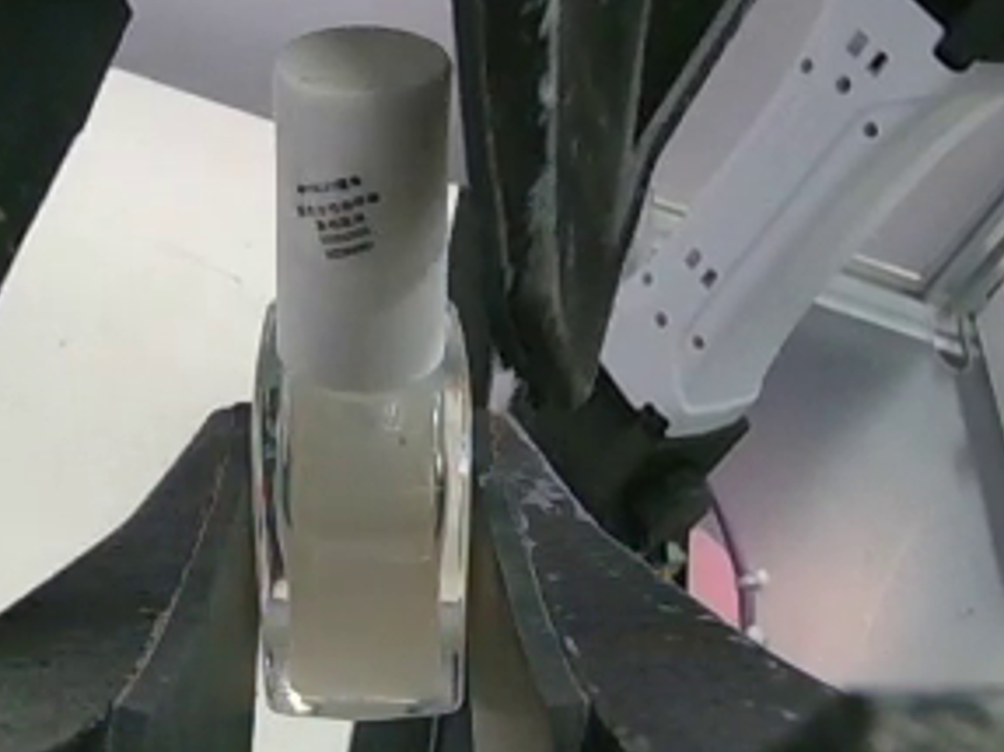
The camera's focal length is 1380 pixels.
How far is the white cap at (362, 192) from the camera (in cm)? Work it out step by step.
True size ≈ 3.2 cm
Opposite edges: (362, 29), (362, 389)
Size in the image = 389 - 29 = 360 px
Depth = focal length × true size / size in the image = 1380 × 3.2 / 360 = 12.3 cm
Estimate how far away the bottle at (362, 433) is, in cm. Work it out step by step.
True size ≈ 6.7 cm
Opposite edges: (362, 29), (362, 718)
Size in the image = 718 - 29 = 689 px
Depth = focal length × true size / size in the image = 1380 × 6.7 / 689 = 13.4 cm
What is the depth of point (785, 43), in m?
0.819
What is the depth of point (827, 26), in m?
0.481
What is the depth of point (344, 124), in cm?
11.8
